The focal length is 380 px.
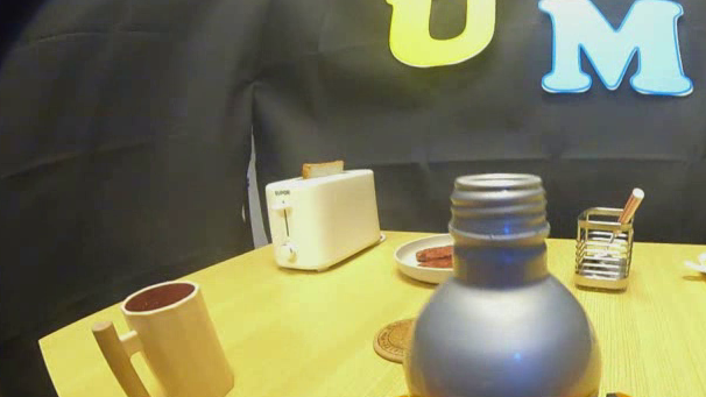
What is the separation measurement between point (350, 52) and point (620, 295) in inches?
39.40

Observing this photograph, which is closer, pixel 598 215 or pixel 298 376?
pixel 298 376

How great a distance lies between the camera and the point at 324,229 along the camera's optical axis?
65.1 cm

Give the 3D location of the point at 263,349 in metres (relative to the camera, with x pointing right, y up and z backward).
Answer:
(-0.112, -0.179, -0.389)

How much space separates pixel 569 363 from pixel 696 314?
1.136 feet

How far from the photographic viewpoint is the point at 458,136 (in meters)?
0.850

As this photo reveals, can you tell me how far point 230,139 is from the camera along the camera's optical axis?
1240 mm

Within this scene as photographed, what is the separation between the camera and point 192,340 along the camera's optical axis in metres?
0.291

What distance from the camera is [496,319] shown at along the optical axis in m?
0.090

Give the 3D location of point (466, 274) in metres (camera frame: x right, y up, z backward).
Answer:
(0.031, -0.024, -0.102)

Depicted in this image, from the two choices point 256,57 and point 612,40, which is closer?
point 612,40

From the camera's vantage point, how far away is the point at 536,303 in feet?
0.296

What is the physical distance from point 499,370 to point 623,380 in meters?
0.227

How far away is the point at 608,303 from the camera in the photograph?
1.104ft

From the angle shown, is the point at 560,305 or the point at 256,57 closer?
the point at 560,305

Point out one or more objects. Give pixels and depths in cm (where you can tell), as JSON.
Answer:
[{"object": "silver bottle", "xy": [503, 364], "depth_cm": 8.2}, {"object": "round cork coaster", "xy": [396, 340]}, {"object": "white toaster", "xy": [323, 218], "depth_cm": 65.1}, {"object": "wooden cup", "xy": [176, 342]}]

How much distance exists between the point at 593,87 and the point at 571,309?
763 mm

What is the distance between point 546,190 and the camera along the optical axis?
0.723 meters
